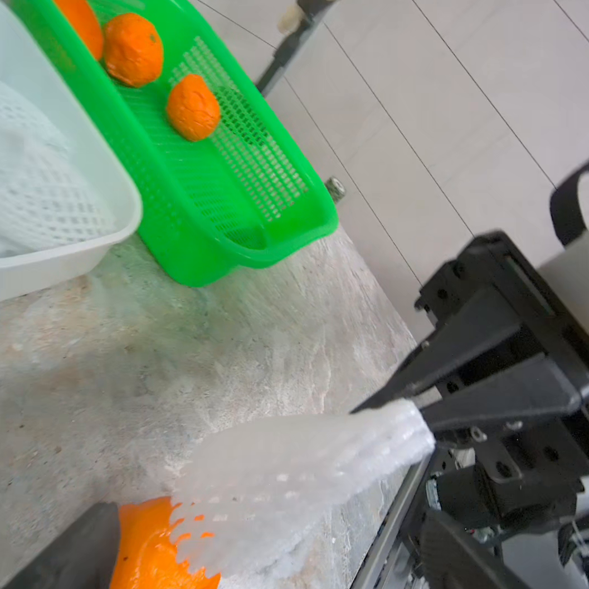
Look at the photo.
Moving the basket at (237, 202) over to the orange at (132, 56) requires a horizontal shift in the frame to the left.
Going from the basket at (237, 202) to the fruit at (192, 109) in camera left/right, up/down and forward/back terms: 0.049 m left, 0.094 m up and 0.046 m back.
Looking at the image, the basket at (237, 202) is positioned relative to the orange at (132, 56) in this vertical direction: down.
